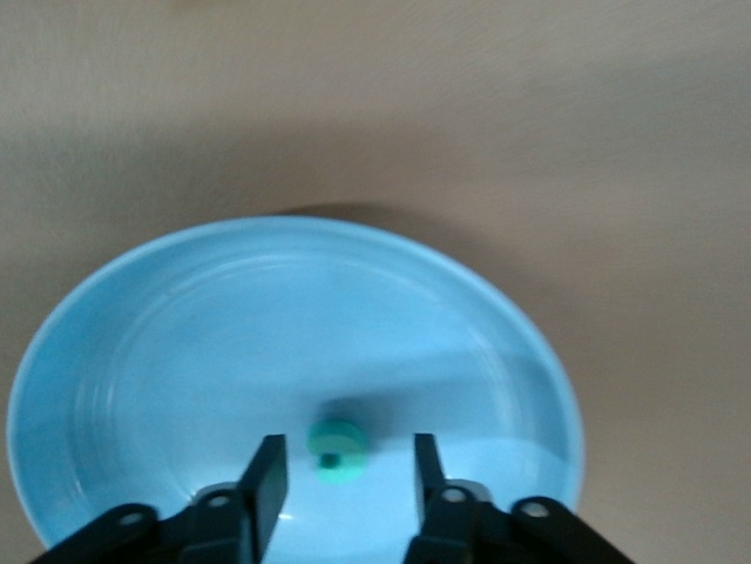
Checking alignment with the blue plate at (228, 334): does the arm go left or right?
Left

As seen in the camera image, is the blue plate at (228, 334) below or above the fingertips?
Above

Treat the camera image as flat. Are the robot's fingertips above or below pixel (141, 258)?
Below

